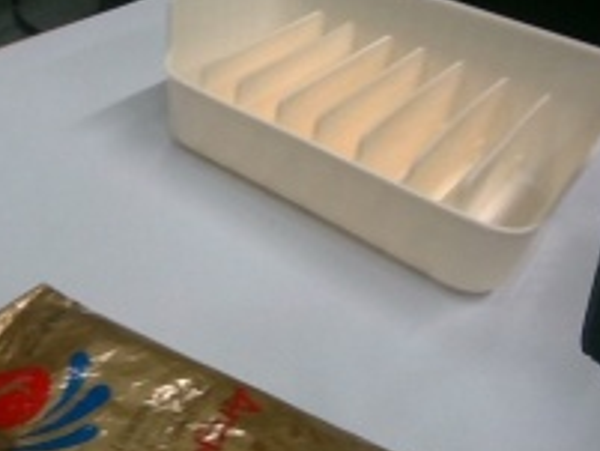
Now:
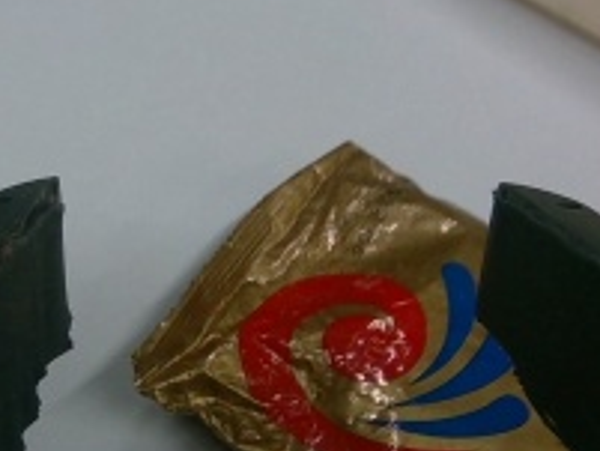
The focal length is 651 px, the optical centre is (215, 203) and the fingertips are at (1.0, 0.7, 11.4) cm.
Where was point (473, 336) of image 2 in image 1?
[78, 393]
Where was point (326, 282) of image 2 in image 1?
[4, 374]
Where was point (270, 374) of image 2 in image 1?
out of view
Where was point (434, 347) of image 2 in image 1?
[50, 403]
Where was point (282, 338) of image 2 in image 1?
out of view
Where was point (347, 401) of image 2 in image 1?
out of view
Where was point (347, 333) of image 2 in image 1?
[3, 402]
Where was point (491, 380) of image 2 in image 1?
[79, 417]
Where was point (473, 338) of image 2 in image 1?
[77, 395]
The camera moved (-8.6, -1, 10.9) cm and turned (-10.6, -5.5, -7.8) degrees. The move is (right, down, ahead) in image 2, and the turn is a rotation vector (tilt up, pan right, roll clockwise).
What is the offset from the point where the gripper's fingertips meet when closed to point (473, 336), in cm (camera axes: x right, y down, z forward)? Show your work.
In image 1: (78, 393)
Lens distortion: small
Without the rotation = (78, 393) rotated by (10.6, 5.5, 7.8) degrees = (130, 251)
Disparity in x = 130 − 473 = -343 px
Pixels from centre = 130 − 215 = -85 px
Depth = (focal length × move right − pixels from centre × move ahead) ÷ disparity = (651 × (-8.6) − (-85) × 10.9) ÷ (-343) = (-5598.6 − (-926.5)) ÷ (-343) = -4672.1 ÷ (-343) = 13.6 cm
Right of the camera = (x − centre x) × depth ÷ focal length = (473 − 215) × 13.6 ÷ 651 = 5.4 cm
Down from the camera = (y − centre y) × depth ÷ focal length = (336 − 203) × 13.6 ÷ 651 = 2.8 cm
From the fingertips = (right, down, depth) − fingertips = (5.4, 2.8, 13.6) − (1.0, 0.7, 11.4) = (4.4, 2.1, 2.2) cm
Between the fingers? no
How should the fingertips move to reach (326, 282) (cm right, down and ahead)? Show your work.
In image 1: (4, 374)
Lens distortion: small
Without the rotation = (4, 374) rotated by (10.6, 5.5, 7.8) degrees = (64, 223)
Disparity in x = 64 − 326 = -262 px
Pixels from centre = 64 − 215 = -151 px
Depth = (focal length × move right − pixels from centre × move ahead) ÷ disparity = (651 × (-8.6) − (-151) × 10.9) ÷ (-262) = (-5598.6 − (-1645.9)) ÷ (-262) = -3952.7 ÷ (-262) = 15.1 cm
Right of the camera = (x − centre x) × depth ÷ focal length = (326 − 215) × 15.1 ÷ 651 = 2.6 cm
Down from the camera = (y − centre y) × depth ÷ focal length = (282 − 203) × 15.1 ÷ 651 = 1.8 cm
From the fingertips = (right, down, depth) − fingertips = (2.6, 1.8, 15.1) − (1.0, 0.7, 11.4) = (1.6, 1.1, 3.7) cm
Between the fingers? no
